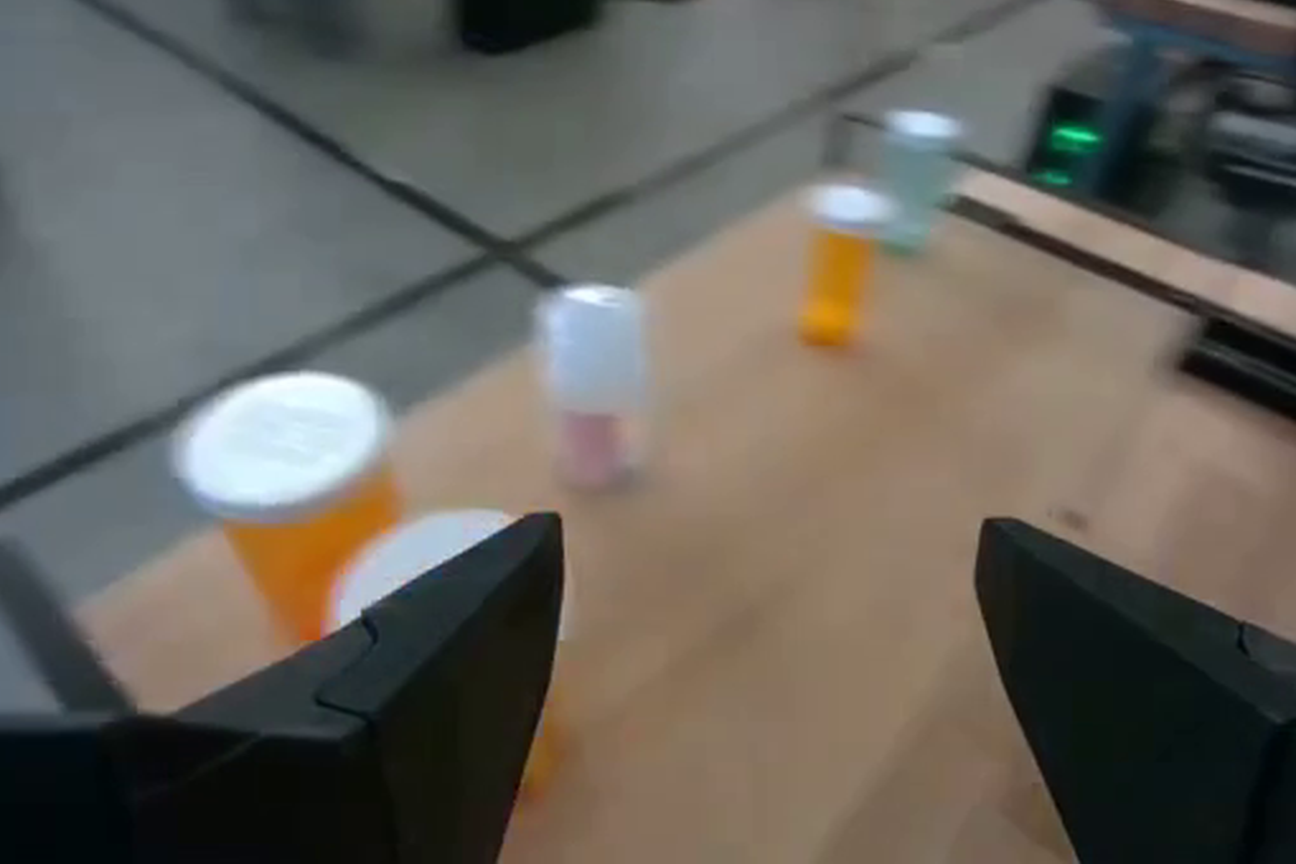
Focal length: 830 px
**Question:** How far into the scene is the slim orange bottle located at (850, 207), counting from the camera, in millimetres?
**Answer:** roughly 304 mm

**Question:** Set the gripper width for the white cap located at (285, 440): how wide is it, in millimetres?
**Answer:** roughly 48 mm

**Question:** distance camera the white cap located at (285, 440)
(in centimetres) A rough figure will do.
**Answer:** roughly 19 cm

